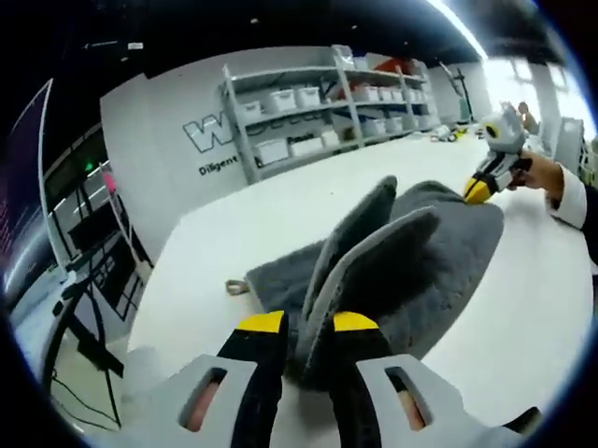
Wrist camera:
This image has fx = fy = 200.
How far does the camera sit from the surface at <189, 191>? 88.2 inches
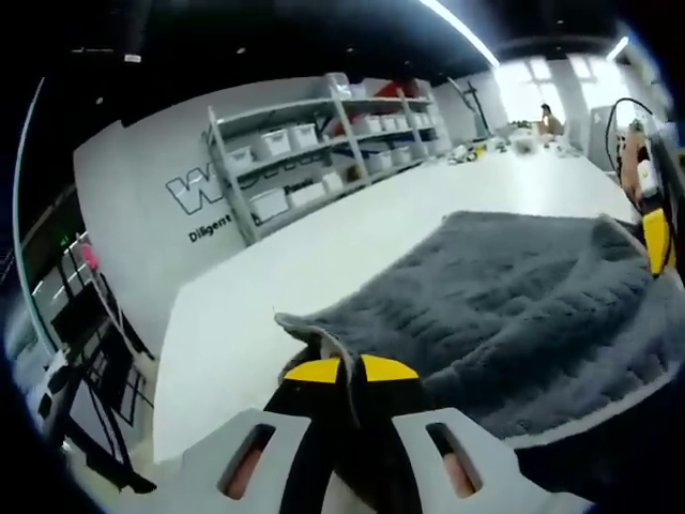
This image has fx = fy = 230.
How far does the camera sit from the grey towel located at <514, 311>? 5.1 inches
